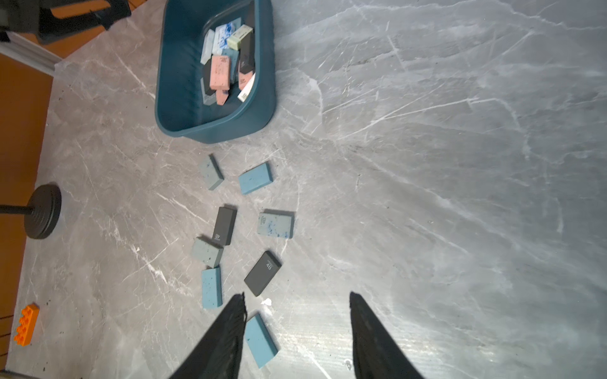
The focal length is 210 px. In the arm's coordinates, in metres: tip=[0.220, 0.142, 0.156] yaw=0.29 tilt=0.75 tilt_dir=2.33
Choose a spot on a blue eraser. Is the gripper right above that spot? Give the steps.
Blue eraser: pixel (260, 342)
Going straight down, the gripper lands at: (350, 262)
Gap right in the picture ≈ -0.102 m
Gap up in the picture ≈ -0.085 m
Picture right, in the arm's axes = (cos(yaw), sin(yaw)) = (cos(0.29), sin(0.29)) = (0.958, 0.286)
Picture up, in the arm's axes = (-sin(yaw), cos(yaw)) = (-0.286, 0.958)
Move = gap right · picture right + gap up · picture up = -0.102 · (0.958, 0.286) + (-0.085) · (-0.286, 0.958) = (-0.073, -0.111) m
Target = tip + move = (0.220, 0.142) + (-0.073, -0.111) = (0.147, 0.031) m
Length of the move = √((-0.073)² + (-0.111)²) = 0.133 m
Lined up (within 0.02 m)? 0.133 ≥ 0.02, so no
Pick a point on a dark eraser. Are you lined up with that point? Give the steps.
Dark eraser: pixel (264, 270)
Going straight down, the gripper lands at: (350, 262)
Gap right in the picture ≈ -0.100 m
Gap up in the picture ≈ -0.013 m
Picture right, in the arm's axes = (cos(yaw), sin(yaw)) = (cos(0.29), sin(0.29)) = (0.958, 0.286)
Picture up, in the arm's axes = (-sin(yaw), cos(yaw)) = (-0.286, 0.958)
Move = gap right · picture right + gap up · picture up = -0.100 · (0.958, 0.286) + (-0.013) · (-0.286, 0.958) = (-0.092, -0.041) m
Target = tip + move = (0.220, 0.142) + (-0.092, -0.041) = (0.128, 0.101) m
Length of the move = √((-0.092)² + (-0.041)²) = 0.101 m
Lined up (within 0.02 m)? 0.101 ≥ 0.02, so no
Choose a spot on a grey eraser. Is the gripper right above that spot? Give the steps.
Grey eraser: pixel (209, 170)
Going straight down, the gripper lands at: (350, 262)
Gap right in the picture ≈ -0.195 m
Gap up in the picture ≈ 0.109 m
Picture right, in the arm's axes = (cos(yaw), sin(yaw)) = (cos(0.29), sin(0.29)) = (0.958, 0.286)
Picture up, in the arm's axes = (-sin(yaw), cos(yaw)) = (-0.286, 0.958)
Move = gap right · picture right + gap up · picture up = -0.195 · (0.958, 0.286) + 0.109 · (-0.286, 0.958) = (-0.218, 0.049) m
Target = tip + move = (0.220, 0.142) + (-0.218, 0.049) = (0.002, 0.191) m
Length of the move = √((-0.218)² + 0.049²) = 0.223 m
Lined up (within 0.02 m)? 0.223 ≥ 0.02, so no
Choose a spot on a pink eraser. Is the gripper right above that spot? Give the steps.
Pink eraser: pixel (220, 61)
Going straight down, the gripper lands at: (350, 262)
Gap right in the picture ≈ -0.160 m
Gap up in the picture ≈ 0.244 m
Picture right, in the arm's axes = (cos(yaw), sin(yaw)) = (cos(0.29), sin(0.29)) = (0.958, 0.286)
Picture up, in the arm's axes = (-sin(yaw), cos(yaw)) = (-0.286, 0.958)
Move = gap right · picture right + gap up · picture up = -0.160 · (0.958, 0.286) + 0.244 · (-0.286, 0.958) = (-0.223, 0.188) m
Target = tip + move = (0.220, 0.142) + (-0.223, 0.188) = (-0.003, 0.330) m
Length of the move = √((-0.223)² + 0.188²) = 0.292 m
Lined up (within 0.02 m)? 0.292 ≥ 0.02, so no
